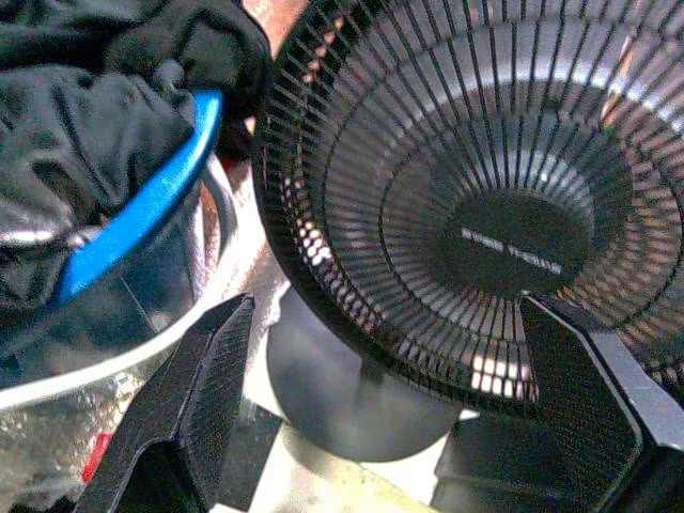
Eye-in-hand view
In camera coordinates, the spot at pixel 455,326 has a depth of 0.301 m.
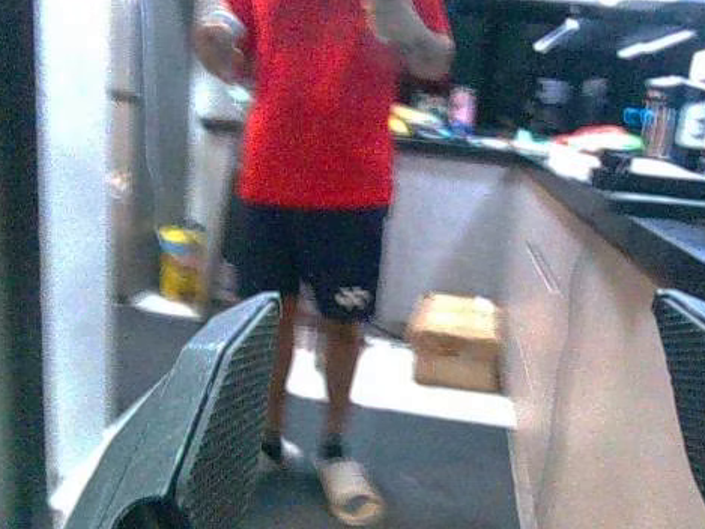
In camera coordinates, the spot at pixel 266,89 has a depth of 1.172 m.
